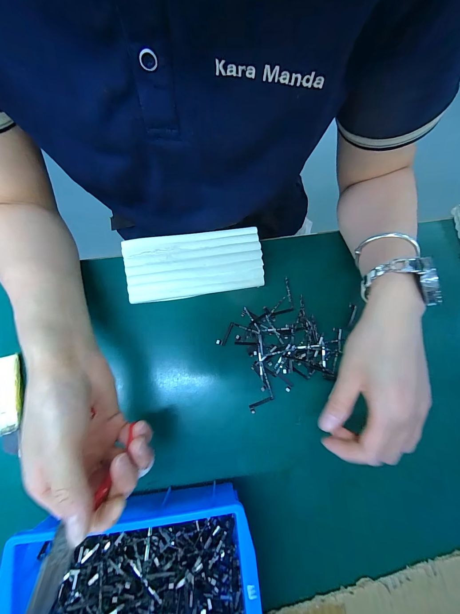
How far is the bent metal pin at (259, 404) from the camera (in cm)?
29.4
